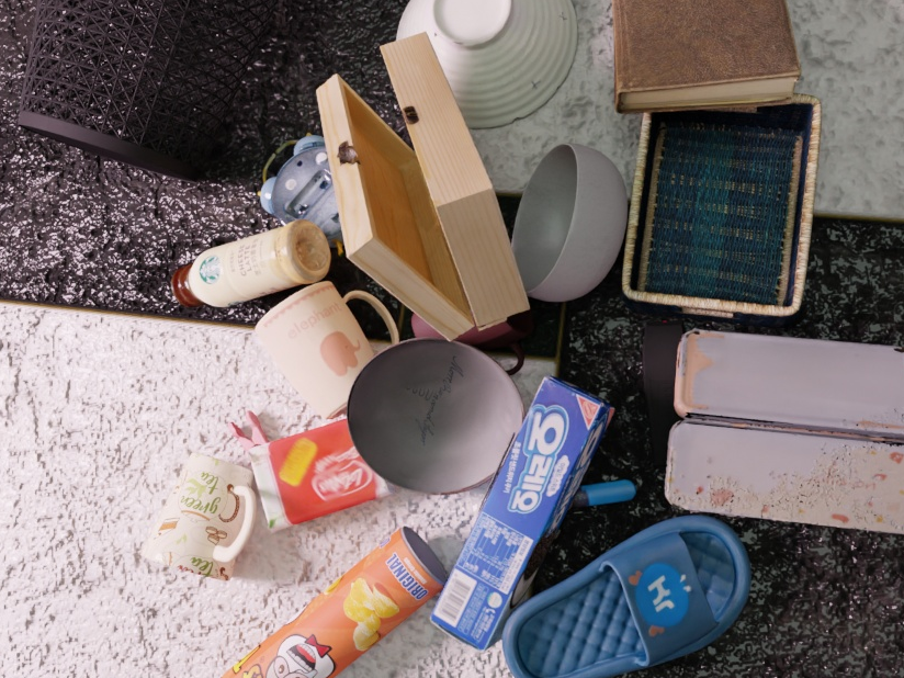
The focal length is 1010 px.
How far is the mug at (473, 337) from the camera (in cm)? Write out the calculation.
Edge pixels: (411, 329), (533, 326)
Physical span ≈ 10.7 cm
Apparent span = √((533 - 411)² + (329 - 326)²) = 122 px
Depth = focal length × physical span / apparent span = 1010 × 10.7 / 122 = 88.6 cm
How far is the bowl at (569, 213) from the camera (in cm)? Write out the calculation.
Edge pixels: (569, 144), (569, 301)
Physical span ≈ 13.3 cm
Apparent span = 301 - 144 = 157 px
Depth = focal length × physical span / apparent span = 1010 × 13.3 / 157 = 85.6 cm
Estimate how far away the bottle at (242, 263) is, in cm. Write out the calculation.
Edge pixels: (173, 295), (330, 244)
Physical span ≈ 14.9 cm
Apparent span = √((330 - 173)² + (295 - 244)²) = 165 px
Depth = focal length × physical span / apparent span = 1010 × 14.9 / 165 = 91.2 cm
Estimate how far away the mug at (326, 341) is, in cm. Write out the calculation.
Edge pixels: (286, 381), (377, 297)
Physical span ≈ 11.0 cm
Apparent span = √((377 - 286)² + (381 - 297)²) = 124 px
Depth = focal length × physical span / apparent span = 1010 × 11.0 / 124 = 89.6 cm
